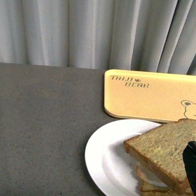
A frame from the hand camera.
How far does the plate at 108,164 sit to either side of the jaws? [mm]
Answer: 63 mm right to line up with the plate at 108,164.
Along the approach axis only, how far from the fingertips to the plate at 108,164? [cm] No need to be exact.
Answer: Something like 21 cm.
